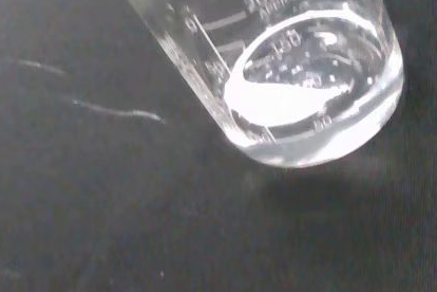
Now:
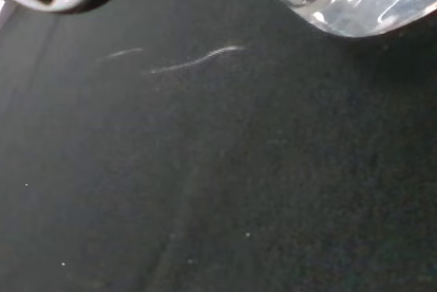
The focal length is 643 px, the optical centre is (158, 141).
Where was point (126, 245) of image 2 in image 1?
[47, 250]
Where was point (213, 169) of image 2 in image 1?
[135, 214]
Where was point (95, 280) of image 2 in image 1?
[14, 271]
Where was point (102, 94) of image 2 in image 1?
[15, 98]
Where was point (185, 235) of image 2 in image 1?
[107, 258]
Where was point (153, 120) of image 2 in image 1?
[75, 148]
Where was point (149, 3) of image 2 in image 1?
[69, 29]
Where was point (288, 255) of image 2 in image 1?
out of view
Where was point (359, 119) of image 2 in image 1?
[252, 219]
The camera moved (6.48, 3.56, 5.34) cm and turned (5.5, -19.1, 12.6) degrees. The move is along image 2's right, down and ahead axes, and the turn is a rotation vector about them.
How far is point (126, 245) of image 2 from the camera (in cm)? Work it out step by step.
In image 1: (47, 250)
Lens distortion: small
Corrected for the turn = (47, 250) rotated by (-5.5, 19.1, -12.6) degrees = (296, 314)
Disparity in x = 296 - 126 = 170 px
Pixels from centre = 296 - 158 = 138 px
Depth = (focal length × move right - pixels from centre × move ahead) / disparity = (643 × 6.48 - 138 × 5.34) / 170 = (4166.64 - 736.92) / 170 = 3429.72 / 170 = 20.2 cm
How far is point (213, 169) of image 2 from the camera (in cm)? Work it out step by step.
In image 1: (135, 214)
Lens distortion: small
Corrected for the turn = (135, 214) rotated by (-5.5, 19.1, -12.6) degrees = (380, 262)
Disparity in x = 380 - 213 = 167 px
Pixels from centre = 380 - 158 = 222 px
Depth = (focal length × move right - pixels from centre × move ahead) / disparity = (643 × 6.48 - 222 × 5.34) / 167 = (4166.64 - 1185.48) / 167 = 2981.16 / 167 = 17.9 cm
